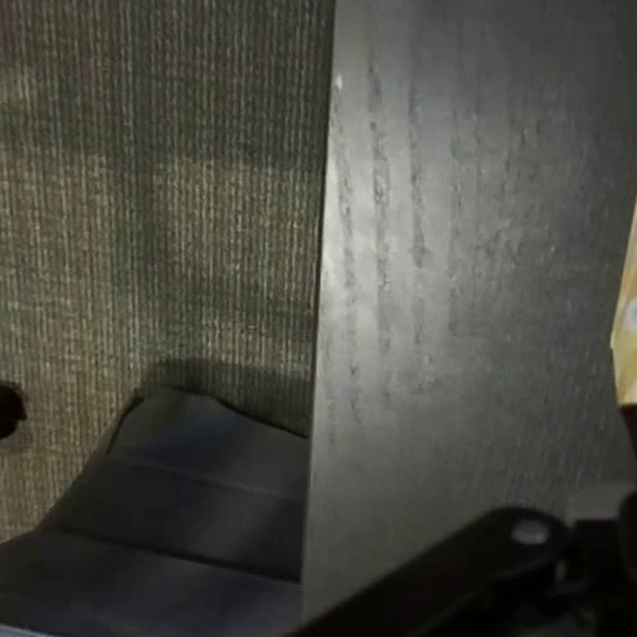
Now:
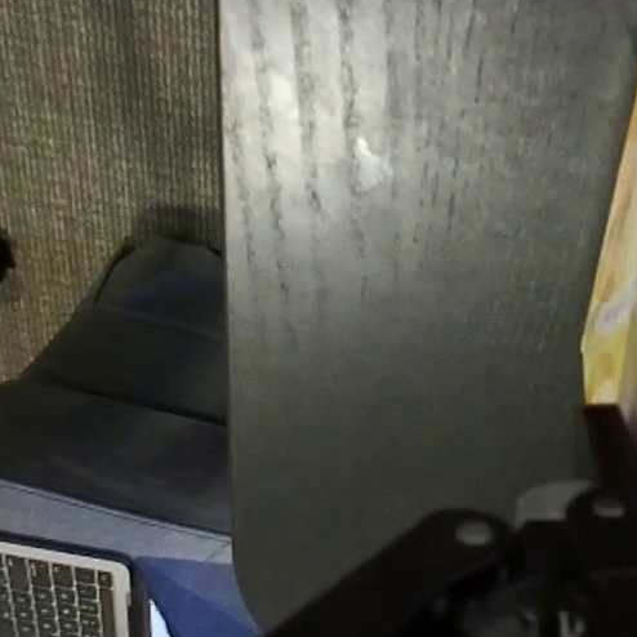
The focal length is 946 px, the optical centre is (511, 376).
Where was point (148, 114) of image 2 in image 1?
[163, 276]
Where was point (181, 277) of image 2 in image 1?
[188, 426]
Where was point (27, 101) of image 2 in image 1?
[49, 266]
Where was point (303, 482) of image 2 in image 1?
hidden
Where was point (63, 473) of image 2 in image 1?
[84, 621]
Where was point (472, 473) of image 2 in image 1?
hidden
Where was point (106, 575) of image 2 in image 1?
out of view
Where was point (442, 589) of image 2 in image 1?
on the gripper
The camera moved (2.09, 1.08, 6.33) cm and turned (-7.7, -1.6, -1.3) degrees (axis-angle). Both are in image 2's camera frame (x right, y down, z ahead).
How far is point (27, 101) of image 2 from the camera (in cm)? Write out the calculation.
In image 1: (49, 266)
Lens distortion: small
With the camera's turn undone = (49, 266) rotated by (7.7, 1.6, 1.3) degrees = (74, 126)
Disparity in x = 74 - 27 = 47 px
Pixels from centre = 74 - 511 = -437 px
Depth = (focal length * move right - pixels from centre * move ahead) / disparity = (946 * 2.09 - (-437) * 6.33) / 47 = (1977.14 - (-2766.21)) / 47 = 4743.35 / 47 = 100.9 cm
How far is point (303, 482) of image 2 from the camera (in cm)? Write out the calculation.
In image 1: hidden, so can't triangulate
Estimated depth: about 32.6 cm
